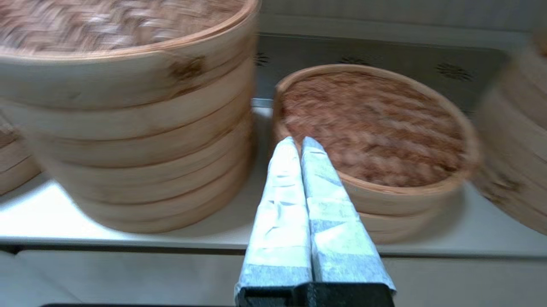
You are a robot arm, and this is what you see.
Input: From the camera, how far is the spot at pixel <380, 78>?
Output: Approx. 380 millimetres.
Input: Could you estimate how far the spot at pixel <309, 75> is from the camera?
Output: Approx. 385 millimetres.
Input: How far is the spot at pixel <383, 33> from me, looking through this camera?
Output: Approx. 681 millimetres.
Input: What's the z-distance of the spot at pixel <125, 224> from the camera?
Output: Approx. 337 millimetres.
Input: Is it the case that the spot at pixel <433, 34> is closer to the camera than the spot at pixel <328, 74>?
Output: Nope.
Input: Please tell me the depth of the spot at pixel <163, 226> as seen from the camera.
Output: Approx. 344 millimetres.
